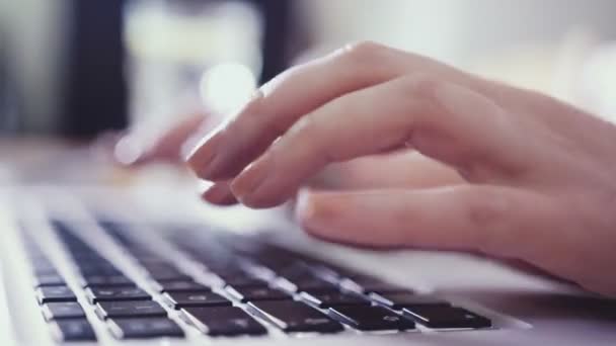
### the depth at the point at [318, 161]?
That's 11.9 in.

### Is the black keyboard key at [294, 317] at less than 30 in from the camera? Write 1 for yes and 0 for no.
1

### what is distance of the point at [300, 157] to the camera
Roughly 11.8 in.

### Estimate the real-world distance between the black keyboard key at [294, 317] and the laptop keyboard at [222, 289].
Straight line: 1.5 in.

### What's the camera depth reading for the laptop keyboard?
Roughly 12.0 in from the viewpoint.

### Estimate the camera's range to the point at [323, 114].
Maybe 11.9 in.

### How much distance separates the camera from the point at [548, 215]?
Roughly 11.8 in from the viewpoint.

